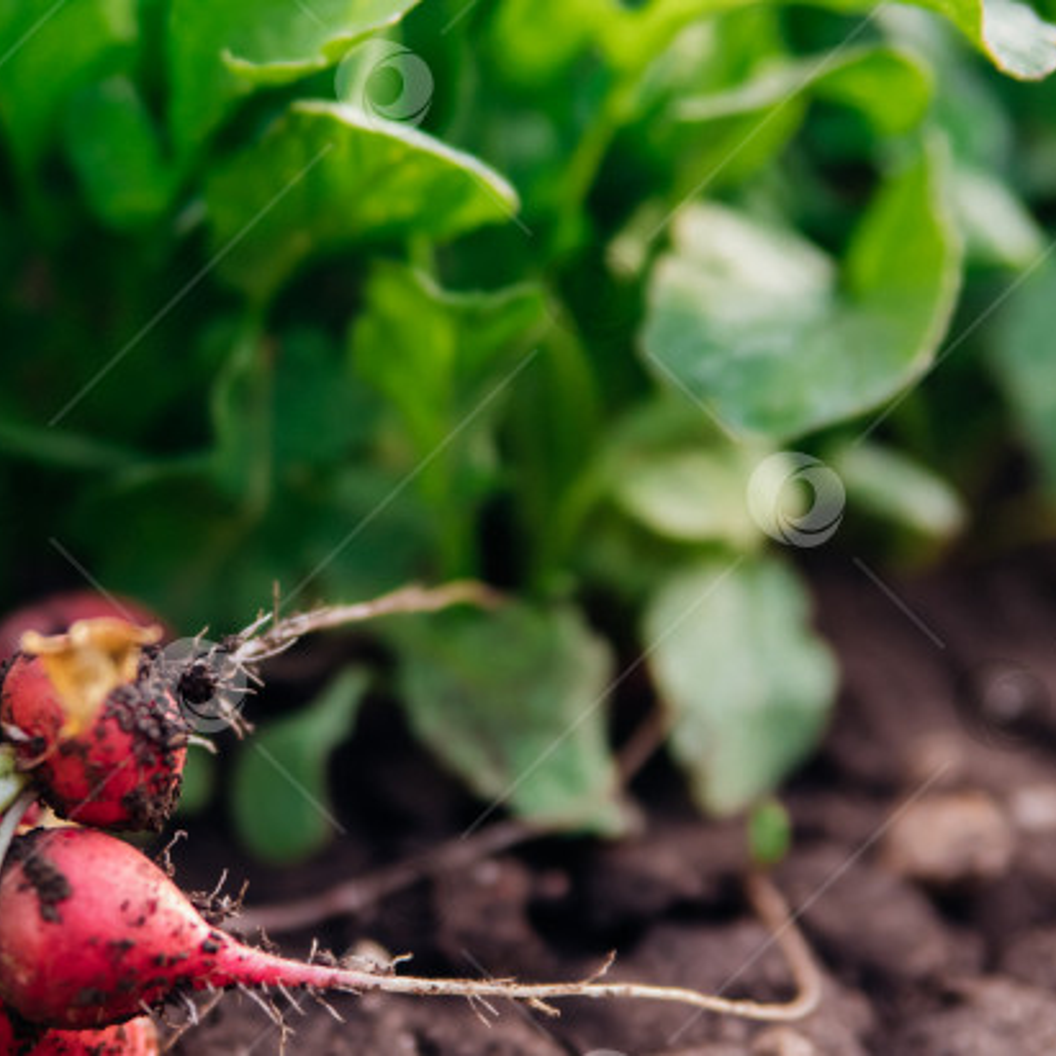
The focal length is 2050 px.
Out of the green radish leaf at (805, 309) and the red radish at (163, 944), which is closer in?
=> the red radish
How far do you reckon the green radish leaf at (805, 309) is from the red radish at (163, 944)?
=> roughly 19.2 cm
